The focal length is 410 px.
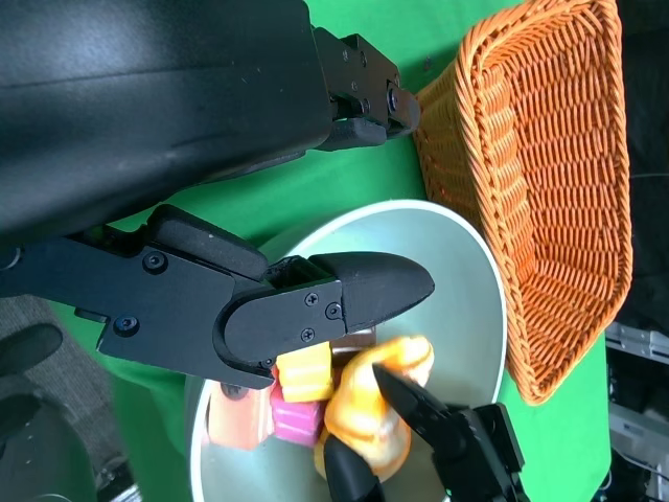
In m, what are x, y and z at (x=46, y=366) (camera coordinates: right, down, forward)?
(-0.567, 0.219, 0.776)

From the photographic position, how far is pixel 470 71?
0.748 feet

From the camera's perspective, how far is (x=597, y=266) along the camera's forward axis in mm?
399

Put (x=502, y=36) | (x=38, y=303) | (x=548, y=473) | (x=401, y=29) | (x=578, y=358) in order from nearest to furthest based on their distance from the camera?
(x=502, y=36) → (x=401, y=29) → (x=578, y=358) → (x=548, y=473) → (x=38, y=303)

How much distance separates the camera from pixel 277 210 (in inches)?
10.40

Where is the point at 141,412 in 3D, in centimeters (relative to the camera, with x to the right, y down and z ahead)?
(-11.7, 9.4, 23.7)

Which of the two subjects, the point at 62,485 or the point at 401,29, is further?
the point at 62,485

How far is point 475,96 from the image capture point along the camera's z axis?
0.231m

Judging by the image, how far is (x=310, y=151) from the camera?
272mm

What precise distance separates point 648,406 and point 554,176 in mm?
1283

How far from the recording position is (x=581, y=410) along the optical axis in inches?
22.62

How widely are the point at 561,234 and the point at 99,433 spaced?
93.3 cm

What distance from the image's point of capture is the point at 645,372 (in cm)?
124.7

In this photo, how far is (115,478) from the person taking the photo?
80.0cm

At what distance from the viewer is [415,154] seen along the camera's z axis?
0.327 meters

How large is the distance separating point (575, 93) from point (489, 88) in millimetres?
70

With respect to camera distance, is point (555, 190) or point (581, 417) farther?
point (581, 417)

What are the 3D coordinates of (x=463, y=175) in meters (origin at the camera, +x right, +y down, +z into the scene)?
(0.080, -0.051, 0.271)

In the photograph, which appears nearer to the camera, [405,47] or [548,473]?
[405,47]

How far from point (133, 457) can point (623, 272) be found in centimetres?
43.6

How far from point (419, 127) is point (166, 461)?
28.1 cm

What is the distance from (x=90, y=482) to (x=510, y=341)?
437 mm

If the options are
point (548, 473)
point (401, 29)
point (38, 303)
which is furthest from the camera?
point (38, 303)
